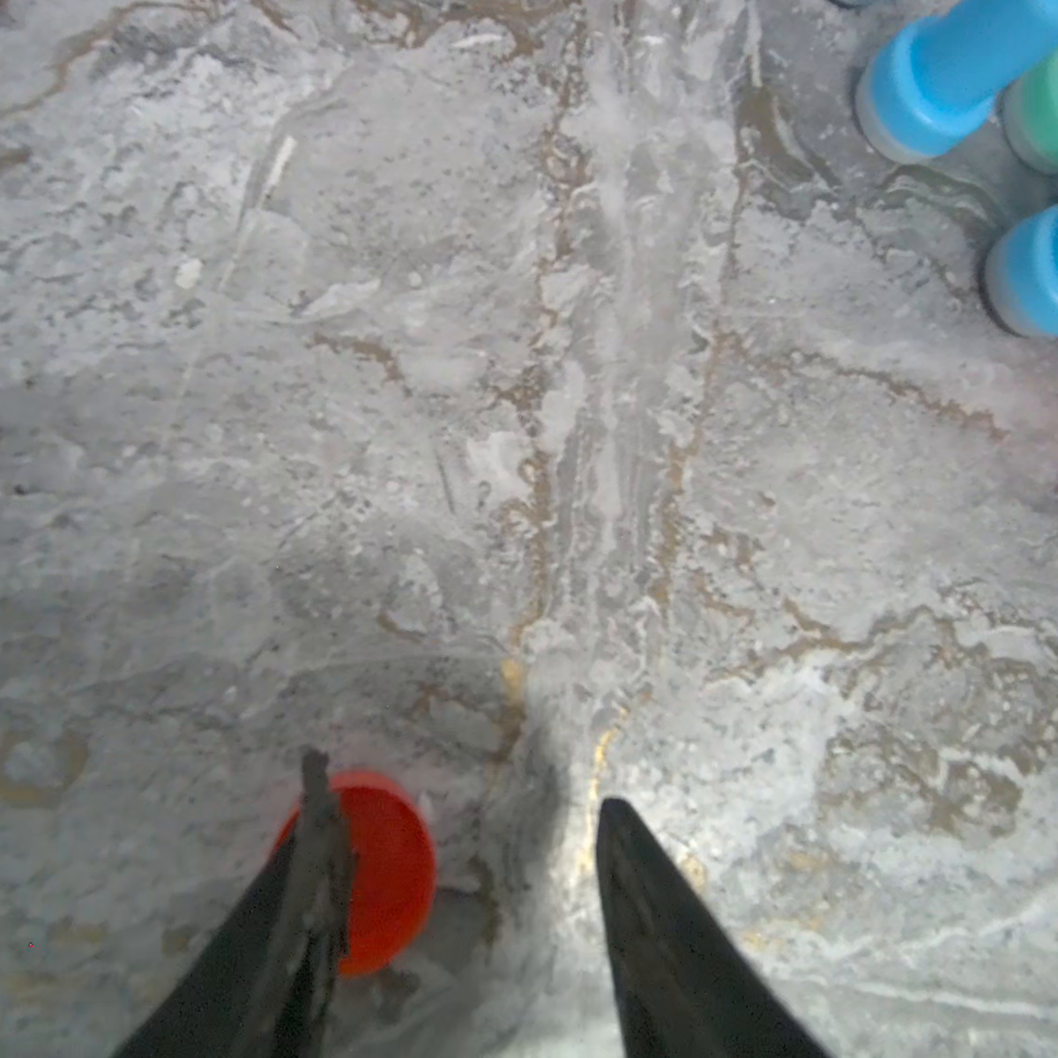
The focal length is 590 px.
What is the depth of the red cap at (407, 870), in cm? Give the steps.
Real span: about 1.3 cm
Endpoints: (354, 873), (436, 869)
Span in the image = sqrt((436 - 354)^2 + (873 - 869)^2) = 82 px
Depth = focal length * real span / span in the image = 590 * 1.3 / 82 = 9.4 cm
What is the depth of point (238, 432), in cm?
10.0
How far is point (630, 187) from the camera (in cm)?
11.8
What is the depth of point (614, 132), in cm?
11.8
